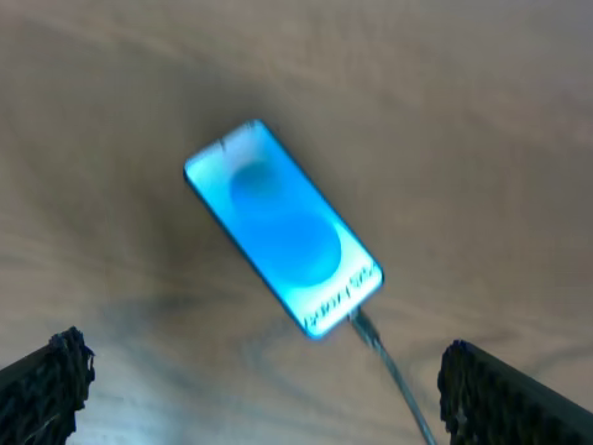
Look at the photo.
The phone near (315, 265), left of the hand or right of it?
right
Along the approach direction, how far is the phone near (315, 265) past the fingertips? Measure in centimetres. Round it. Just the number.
17
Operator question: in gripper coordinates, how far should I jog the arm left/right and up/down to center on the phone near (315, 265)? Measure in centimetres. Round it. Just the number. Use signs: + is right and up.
(4, -8)
